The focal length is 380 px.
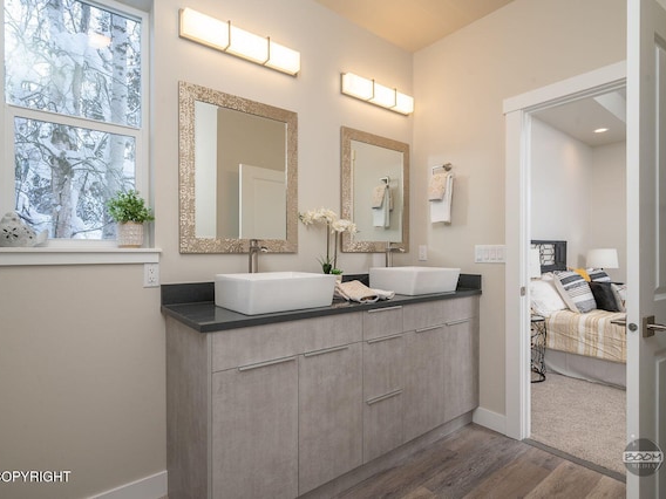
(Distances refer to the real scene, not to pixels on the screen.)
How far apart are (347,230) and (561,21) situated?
1728 mm

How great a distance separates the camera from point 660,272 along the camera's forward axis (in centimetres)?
143

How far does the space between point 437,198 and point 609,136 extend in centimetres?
397

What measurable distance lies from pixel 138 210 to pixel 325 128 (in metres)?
1.28

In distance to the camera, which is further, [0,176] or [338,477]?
[338,477]

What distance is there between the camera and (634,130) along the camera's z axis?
4.33ft

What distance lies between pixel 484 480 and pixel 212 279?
1746 millimetres

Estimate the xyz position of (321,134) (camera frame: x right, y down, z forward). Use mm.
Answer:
(-75, -747, 2464)

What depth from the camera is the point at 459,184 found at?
2.75 meters

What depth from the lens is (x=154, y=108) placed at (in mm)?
1804

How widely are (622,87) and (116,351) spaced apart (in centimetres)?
288

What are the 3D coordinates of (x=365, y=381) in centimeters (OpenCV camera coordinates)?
(16, 66, 191)

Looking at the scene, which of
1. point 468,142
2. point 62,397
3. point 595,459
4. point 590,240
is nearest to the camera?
point 62,397

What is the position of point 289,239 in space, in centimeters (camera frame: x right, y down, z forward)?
(-27, -6, 227)

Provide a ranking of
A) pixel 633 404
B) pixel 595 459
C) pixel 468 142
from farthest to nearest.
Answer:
1. pixel 468 142
2. pixel 595 459
3. pixel 633 404

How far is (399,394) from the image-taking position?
2.08 m

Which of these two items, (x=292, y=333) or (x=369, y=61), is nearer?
(x=292, y=333)

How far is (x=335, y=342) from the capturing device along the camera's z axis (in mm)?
1779

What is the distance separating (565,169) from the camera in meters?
5.16

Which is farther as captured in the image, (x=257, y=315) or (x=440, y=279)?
(x=440, y=279)

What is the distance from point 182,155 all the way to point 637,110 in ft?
6.10

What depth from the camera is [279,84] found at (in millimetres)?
2252

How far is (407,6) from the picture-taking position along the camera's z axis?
247 centimetres
